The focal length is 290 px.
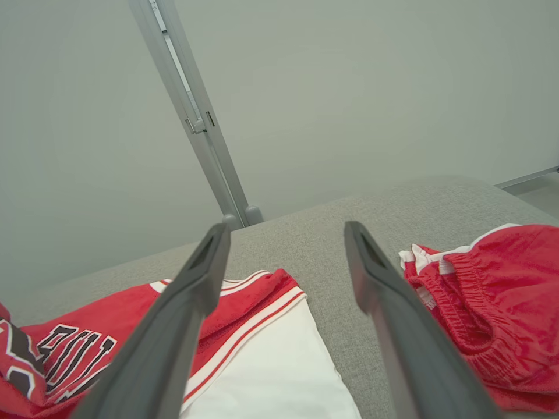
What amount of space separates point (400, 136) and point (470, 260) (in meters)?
0.494

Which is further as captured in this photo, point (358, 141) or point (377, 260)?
point (358, 141)

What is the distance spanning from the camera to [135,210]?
0.655m

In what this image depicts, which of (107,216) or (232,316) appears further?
(107,216)

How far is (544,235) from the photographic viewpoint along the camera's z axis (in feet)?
0.819

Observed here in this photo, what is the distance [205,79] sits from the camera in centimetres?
54.6

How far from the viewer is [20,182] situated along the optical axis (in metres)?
0.573

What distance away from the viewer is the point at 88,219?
2.114ft

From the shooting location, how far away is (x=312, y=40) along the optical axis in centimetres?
54.4

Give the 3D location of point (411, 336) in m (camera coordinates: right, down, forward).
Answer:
(0.031, 0.029, 0.066)

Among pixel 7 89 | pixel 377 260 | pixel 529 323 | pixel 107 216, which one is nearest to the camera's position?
pixel 377 260

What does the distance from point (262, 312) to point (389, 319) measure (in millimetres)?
229

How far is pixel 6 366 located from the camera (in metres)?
0.214

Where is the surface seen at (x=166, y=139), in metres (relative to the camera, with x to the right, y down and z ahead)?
(-0.233, -0.143, 0.582)

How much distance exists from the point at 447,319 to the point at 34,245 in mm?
833

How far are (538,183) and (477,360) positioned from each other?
40.06 inches

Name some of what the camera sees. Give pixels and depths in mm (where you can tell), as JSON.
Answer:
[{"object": "couch", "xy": [324, 244], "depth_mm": 354}, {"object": "garment", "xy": [50, 348]}, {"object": "shorts", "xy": [533, 302], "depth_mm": 203}]

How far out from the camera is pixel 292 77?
0.572m
